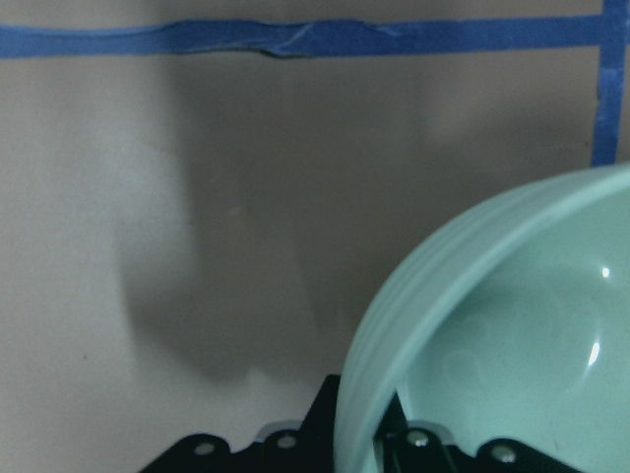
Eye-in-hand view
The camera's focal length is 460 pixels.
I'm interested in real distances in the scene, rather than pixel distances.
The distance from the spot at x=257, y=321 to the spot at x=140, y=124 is 7.3 centimeters.
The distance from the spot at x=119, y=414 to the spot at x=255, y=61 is 12.6 centimeters.
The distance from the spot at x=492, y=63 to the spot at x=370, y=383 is 11.0 centimeters.
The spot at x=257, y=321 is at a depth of 15.6 centimeters.
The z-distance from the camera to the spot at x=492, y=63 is 15.0 centimeters.
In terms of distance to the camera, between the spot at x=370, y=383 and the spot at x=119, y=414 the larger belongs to the spot at x=119, y=414.
